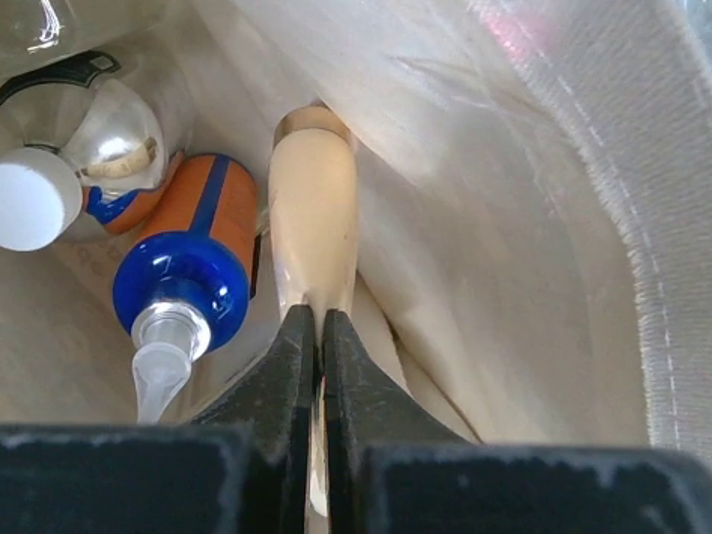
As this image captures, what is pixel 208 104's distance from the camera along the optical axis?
326 mm

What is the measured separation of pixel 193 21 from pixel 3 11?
0.153 meters

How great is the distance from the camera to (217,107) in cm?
32.7

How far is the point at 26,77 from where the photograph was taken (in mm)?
209

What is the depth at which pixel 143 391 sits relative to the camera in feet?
0.653

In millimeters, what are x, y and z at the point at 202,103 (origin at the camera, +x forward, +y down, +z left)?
(325, -93, 87)

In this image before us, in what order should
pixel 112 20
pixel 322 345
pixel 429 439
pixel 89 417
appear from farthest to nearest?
pixel 89 417
pixel 112 20
pixel 322 345
pixel 429 439

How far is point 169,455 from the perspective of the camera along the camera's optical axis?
0.110 ft

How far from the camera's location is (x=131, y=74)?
246 mm

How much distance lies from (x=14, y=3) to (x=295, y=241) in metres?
0.109

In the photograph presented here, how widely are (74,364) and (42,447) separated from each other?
23.4 centimetres

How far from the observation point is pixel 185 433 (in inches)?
1.37

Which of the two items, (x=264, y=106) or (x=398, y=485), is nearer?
(x=398, y=485)

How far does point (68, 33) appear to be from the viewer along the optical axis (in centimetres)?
16.8

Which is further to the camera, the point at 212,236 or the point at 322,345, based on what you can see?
the point at 212,236

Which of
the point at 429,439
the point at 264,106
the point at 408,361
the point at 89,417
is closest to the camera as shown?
the point at 429,439

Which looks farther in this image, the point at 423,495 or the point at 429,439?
the point at 429,439

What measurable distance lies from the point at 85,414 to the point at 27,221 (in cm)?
9.1

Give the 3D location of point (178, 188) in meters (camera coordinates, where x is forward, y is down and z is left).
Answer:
(0.278, -0.038, 0.085)

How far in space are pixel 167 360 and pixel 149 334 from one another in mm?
13

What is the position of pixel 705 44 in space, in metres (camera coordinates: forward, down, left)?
(0.355, -0.133, -0.209)

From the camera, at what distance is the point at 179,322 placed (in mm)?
210

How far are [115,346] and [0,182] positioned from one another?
12.0 cm
